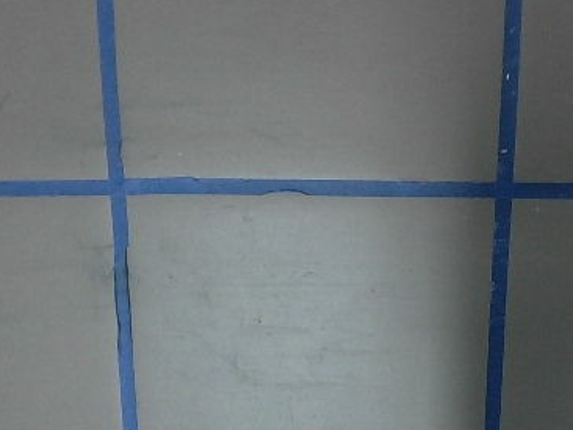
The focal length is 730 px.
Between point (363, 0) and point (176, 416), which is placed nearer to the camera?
point (363, 0)

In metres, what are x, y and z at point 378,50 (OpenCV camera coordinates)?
(0.054, -0.096, 0.432)

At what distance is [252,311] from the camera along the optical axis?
464 millimetres

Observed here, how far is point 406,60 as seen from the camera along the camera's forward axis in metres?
0.43

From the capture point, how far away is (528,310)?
0.44m

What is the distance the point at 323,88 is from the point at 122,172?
5.32 inches

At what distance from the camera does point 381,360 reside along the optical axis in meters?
0.45

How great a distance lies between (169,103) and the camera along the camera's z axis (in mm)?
456

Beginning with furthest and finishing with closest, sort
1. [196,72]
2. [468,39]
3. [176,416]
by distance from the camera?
[176,416], [196,72], [468,39]

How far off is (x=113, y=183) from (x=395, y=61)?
18.9cm

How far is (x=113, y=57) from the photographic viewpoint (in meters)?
0.46

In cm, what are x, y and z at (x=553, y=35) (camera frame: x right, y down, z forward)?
(15.3, -10.4, 41.5)

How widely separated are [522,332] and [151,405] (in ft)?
0.81

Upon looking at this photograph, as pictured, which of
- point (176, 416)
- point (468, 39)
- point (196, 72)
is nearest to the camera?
point (468, 39)

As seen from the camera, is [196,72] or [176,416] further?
[176,416]

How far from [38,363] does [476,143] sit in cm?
31.7

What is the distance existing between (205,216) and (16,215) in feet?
0.40

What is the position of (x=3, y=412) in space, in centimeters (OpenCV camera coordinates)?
(-19.0, 13.3, 50.0)

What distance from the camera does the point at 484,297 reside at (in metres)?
0.44

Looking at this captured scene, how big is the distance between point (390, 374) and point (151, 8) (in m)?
0.27

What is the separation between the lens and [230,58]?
447mm

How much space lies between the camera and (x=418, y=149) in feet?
1.43
